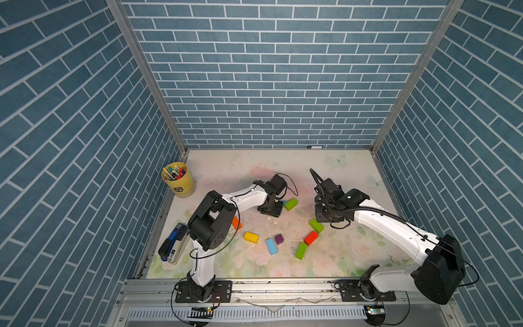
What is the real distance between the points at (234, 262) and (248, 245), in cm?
8.3
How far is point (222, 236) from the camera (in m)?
0.529
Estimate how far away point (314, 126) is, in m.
1.140
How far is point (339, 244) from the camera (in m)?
0.873
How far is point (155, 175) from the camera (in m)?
0.979
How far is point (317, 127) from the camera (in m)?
1.145
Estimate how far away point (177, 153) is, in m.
1.223
